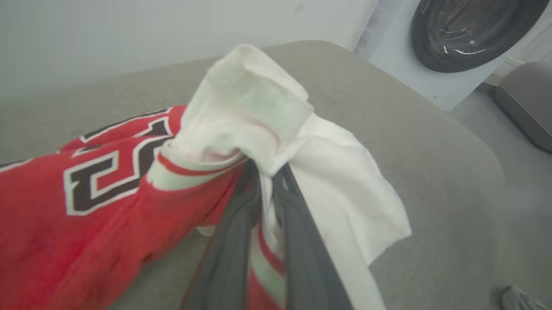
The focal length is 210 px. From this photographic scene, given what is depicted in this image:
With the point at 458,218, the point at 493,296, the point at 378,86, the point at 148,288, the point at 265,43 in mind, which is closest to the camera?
the point at 148,288

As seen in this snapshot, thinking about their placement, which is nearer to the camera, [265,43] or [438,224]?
[438,224]

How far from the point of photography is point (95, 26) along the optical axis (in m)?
0.345

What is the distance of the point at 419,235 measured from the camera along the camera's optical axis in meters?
0.221

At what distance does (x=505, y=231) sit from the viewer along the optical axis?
0.859ft

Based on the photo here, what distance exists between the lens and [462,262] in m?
0.219

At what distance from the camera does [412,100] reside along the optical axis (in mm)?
423

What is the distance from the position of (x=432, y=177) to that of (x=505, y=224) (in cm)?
12.0

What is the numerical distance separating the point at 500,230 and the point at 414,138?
0.162m

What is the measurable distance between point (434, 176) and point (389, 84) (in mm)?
241

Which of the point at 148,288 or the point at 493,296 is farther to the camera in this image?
the point at 493,296

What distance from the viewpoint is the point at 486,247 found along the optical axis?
0.240 m

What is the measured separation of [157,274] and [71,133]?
16.3 cm

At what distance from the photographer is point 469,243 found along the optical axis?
0.236 metres

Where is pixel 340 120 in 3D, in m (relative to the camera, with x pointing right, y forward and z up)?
(0.096, 0.304, 0.040)

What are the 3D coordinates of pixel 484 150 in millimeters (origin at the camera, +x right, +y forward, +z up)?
(380, 365, -3)

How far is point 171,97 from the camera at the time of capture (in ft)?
0.862
